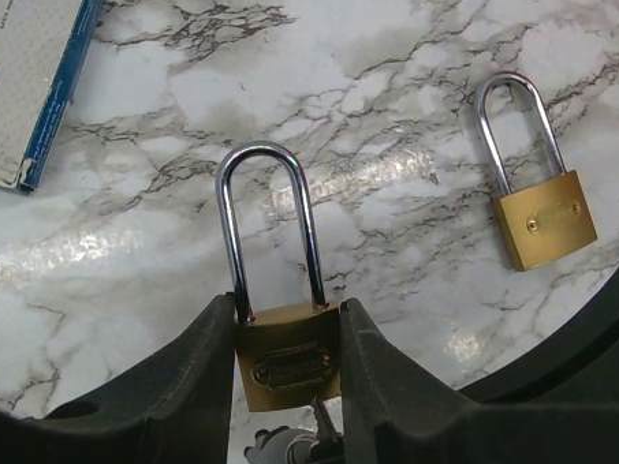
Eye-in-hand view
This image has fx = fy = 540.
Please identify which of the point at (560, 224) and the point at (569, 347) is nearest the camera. the point at (569, 347)
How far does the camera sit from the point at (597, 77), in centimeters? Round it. about 34 cm
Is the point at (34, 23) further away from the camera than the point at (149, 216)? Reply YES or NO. NO
